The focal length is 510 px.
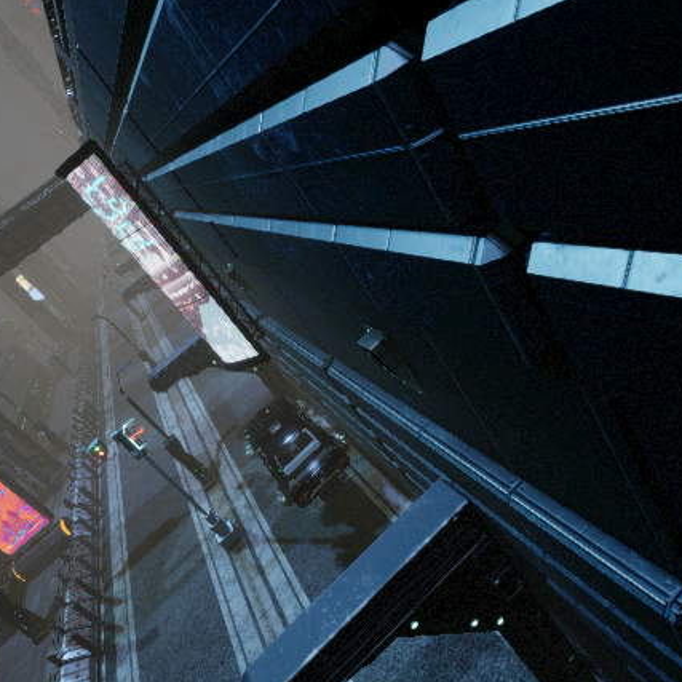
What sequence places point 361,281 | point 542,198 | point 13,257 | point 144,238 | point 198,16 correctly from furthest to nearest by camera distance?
point 144,238
point 13,257
point 361,281
point 198,16
point 542,198

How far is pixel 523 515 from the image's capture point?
5.03 metres

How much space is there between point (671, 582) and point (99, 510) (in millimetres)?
23140

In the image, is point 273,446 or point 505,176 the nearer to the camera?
point 505,176

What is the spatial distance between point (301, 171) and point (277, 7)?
1176 millimetres

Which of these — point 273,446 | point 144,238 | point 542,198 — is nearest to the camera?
point 542,198

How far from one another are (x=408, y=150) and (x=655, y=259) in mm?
998

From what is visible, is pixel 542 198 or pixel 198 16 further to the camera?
pixel 198 16

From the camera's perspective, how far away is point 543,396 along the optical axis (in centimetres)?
338

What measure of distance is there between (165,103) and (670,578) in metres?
5.70

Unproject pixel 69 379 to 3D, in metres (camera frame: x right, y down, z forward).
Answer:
(-23.97, 3.35, 43.22)

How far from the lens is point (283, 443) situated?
1493cm

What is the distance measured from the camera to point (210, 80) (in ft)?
10.9

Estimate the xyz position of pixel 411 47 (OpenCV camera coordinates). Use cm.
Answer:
(26, -111, 191)

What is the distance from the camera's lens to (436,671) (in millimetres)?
10288

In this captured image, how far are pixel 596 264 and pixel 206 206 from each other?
586 cm

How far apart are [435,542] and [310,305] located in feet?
11.1

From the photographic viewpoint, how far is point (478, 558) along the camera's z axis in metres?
6.86

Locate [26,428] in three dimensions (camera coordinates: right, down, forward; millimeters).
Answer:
(-21956, 6100, 34091)

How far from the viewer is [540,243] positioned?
6.81 ft

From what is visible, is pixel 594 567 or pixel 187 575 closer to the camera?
pixel 594 567

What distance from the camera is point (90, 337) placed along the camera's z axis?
47.2 meters

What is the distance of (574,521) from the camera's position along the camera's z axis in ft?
15.2
